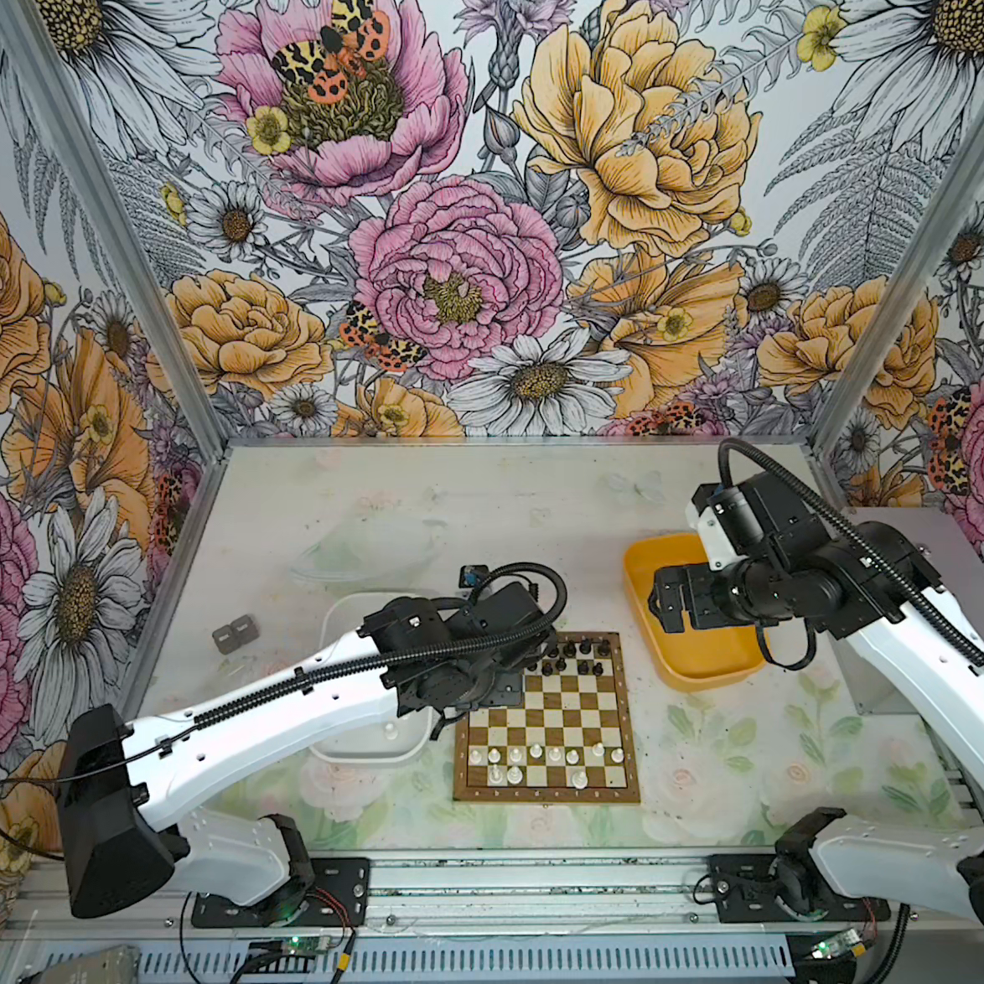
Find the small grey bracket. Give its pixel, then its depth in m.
(243, 629), 0.962 m
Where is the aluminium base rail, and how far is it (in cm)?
(415, 893), 76.6 cm
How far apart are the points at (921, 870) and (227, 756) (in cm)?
55.5
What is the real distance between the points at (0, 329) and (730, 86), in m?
0.946
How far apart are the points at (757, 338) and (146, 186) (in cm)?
99.9
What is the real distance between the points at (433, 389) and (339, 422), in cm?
21.5
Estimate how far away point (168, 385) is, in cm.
112.7
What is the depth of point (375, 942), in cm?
72.4
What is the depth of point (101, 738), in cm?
42.0
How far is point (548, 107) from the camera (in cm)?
85.0
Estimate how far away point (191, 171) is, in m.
0.902
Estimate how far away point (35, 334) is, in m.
0.795
